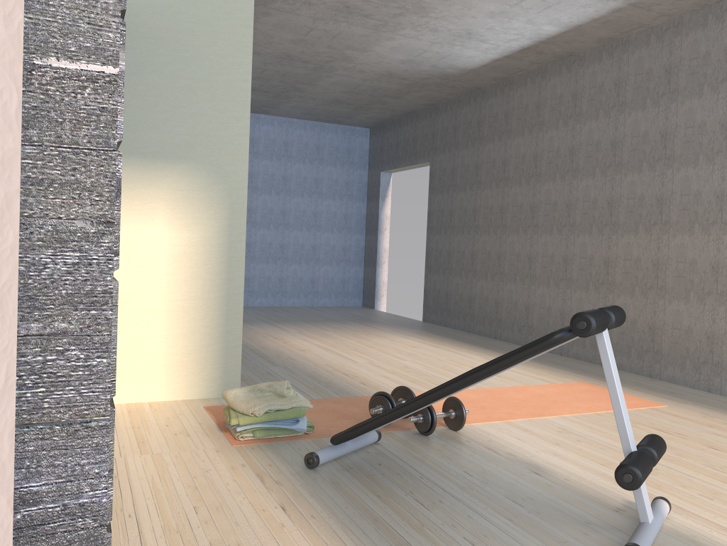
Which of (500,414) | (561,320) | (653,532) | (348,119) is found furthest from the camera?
(348,119)

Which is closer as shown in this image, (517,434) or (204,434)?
(204,434)

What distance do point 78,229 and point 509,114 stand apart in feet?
21.3

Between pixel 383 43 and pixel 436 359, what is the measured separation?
2858 mm

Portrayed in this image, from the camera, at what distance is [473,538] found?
2.03m

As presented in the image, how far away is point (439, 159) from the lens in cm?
786

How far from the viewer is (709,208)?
4504 millimetres

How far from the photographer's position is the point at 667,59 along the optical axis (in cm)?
486

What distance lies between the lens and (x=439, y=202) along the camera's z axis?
7.86 meters

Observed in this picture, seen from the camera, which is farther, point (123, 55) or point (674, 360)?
point (674, 360)

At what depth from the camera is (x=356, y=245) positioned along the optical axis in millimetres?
9787

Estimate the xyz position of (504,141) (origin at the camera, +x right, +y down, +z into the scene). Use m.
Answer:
(1.50, -1.40, 6.68)

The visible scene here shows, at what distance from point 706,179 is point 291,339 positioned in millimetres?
3778

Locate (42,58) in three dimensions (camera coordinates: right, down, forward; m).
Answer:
(-0.30, -0.20, 0.58)

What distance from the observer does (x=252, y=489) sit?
2.36m

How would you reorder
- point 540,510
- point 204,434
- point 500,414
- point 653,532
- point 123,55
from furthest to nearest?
point 500,414, point 204,434, point 540,510, point 653,532, point 123,55

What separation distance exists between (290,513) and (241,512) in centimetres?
17

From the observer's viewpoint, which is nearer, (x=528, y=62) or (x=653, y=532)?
(x=653, y=532)

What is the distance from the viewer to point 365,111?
8.54 metres

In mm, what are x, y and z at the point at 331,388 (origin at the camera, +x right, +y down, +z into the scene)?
(-205, 749, 4087)

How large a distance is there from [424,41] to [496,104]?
155 centimetres

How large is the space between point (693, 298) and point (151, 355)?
148 inches

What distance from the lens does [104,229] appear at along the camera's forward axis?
2.00ft
